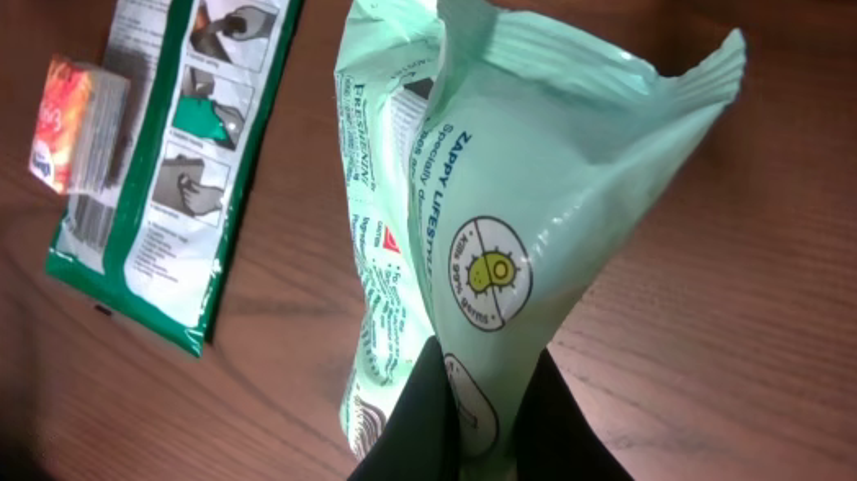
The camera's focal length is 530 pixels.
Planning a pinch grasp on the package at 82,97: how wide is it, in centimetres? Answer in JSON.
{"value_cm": 4.2}
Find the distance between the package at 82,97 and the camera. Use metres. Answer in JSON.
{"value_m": 0.299}
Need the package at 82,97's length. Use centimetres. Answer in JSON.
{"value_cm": 7.5}
